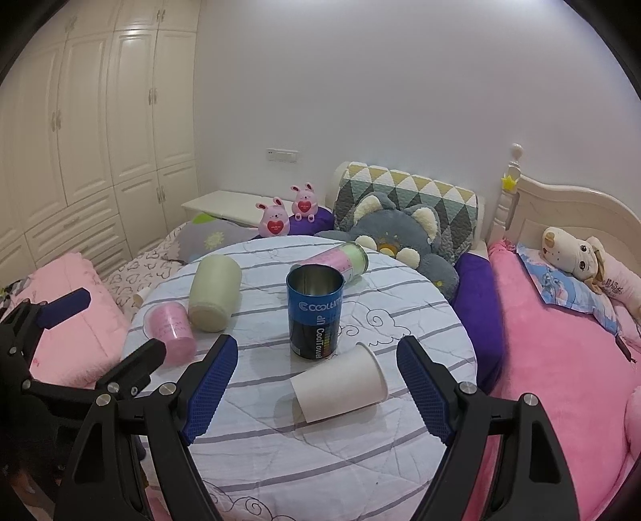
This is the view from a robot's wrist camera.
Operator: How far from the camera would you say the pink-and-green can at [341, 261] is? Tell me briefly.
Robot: About 401 millimeters.
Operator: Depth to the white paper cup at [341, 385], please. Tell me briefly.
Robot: I'd estimate 215 millimeters.
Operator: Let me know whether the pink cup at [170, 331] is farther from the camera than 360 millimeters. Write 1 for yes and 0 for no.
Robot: 0
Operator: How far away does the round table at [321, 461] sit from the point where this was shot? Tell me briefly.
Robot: That's 192 millimeters.
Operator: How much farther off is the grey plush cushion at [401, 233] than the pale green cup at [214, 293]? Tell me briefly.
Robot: Just about 591 millimeters.
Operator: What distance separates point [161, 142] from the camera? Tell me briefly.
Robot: The camera is 1404 millimeters from point [161, 142].
